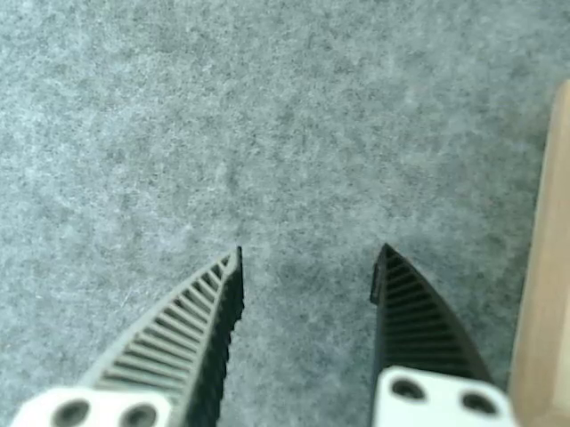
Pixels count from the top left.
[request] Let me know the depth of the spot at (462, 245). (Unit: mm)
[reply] In this image, the depth of the spot at (462, 245) is roughly 131 mm.
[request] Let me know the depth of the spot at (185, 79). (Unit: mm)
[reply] In this image, the depth of the spot at (185, 79) is roughly 151 mm.
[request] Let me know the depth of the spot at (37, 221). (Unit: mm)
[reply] In this image, the depth of the spot at (37, 221) is roughly 149 mm.
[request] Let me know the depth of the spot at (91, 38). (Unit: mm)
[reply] In this image, the depth of the spot at (91, 38) is roughly 157 mm.
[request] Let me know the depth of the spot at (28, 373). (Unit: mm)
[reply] In this image, the depth of the spot at (28, 373) is roughly 139 mm.
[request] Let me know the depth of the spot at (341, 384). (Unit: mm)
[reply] In this image, the depth of the spot at (341, 384) is roughly 128 mm.
